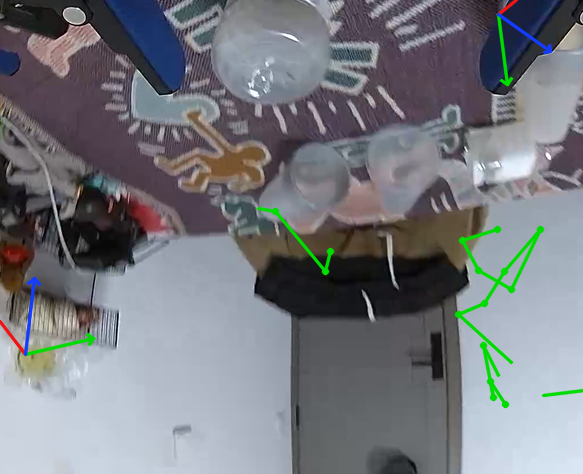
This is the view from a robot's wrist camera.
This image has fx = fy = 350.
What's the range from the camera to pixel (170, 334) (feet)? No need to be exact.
4 feet
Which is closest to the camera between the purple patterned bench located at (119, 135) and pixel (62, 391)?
the purple patterned bench located at (119, 135)
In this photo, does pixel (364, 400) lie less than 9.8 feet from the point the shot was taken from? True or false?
true
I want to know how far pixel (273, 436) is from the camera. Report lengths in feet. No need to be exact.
5 feet
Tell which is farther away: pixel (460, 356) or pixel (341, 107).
pixel (460, 356)
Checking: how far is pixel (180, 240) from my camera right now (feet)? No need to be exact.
4 feet
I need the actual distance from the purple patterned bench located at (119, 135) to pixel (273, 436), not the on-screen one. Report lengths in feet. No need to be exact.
5 feet
